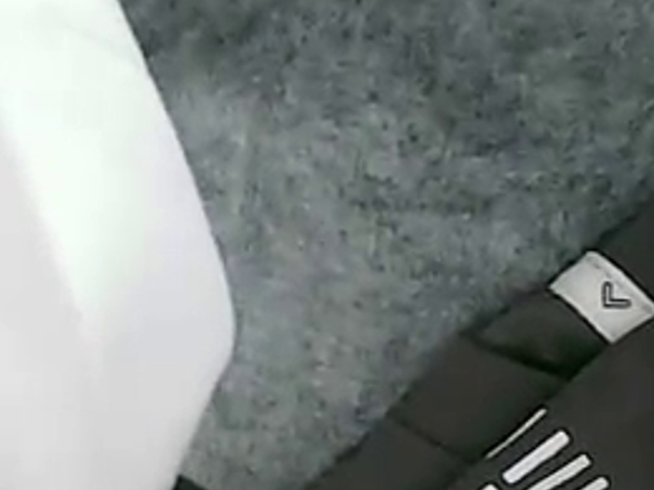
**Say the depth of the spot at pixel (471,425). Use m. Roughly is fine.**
0.20 meters.

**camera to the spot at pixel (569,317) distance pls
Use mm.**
204 millimeters.

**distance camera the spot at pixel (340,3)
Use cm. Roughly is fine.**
19 centimeters.

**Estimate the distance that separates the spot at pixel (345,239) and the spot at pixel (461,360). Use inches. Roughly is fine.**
1 inch.

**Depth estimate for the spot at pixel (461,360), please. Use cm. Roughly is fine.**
21 centimeters.

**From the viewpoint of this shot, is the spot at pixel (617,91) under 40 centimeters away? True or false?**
True.

